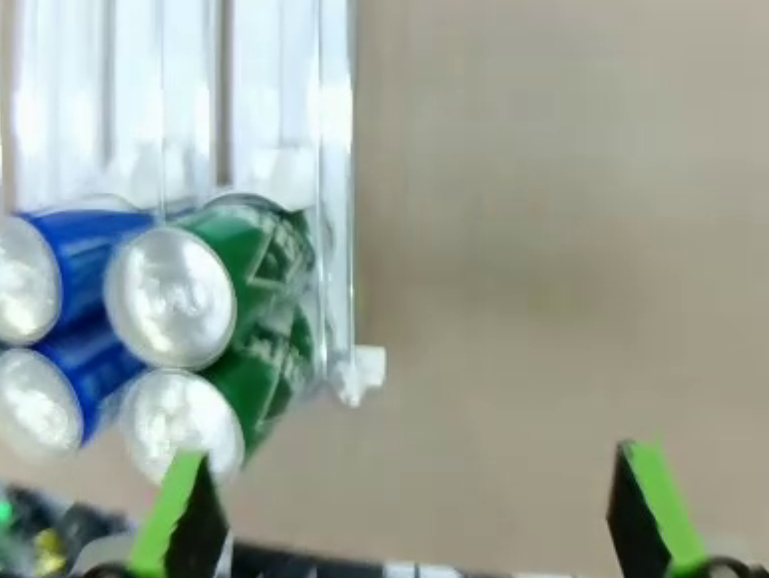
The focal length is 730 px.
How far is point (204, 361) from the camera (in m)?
0.248
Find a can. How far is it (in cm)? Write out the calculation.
Position in the image: (190, 286)
Opposite edges: (170, 223), (250, 325)
Apparent size = √((250 − 170)² + (325 − 223)²) = 130 px
Actual size ≈ 4.7 cm
Depth = focal length × actual size ÷ apparent size = 730 × 4.7 ÷ 130 = 26.4 cm
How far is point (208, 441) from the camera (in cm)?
25.3
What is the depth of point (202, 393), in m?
0.251
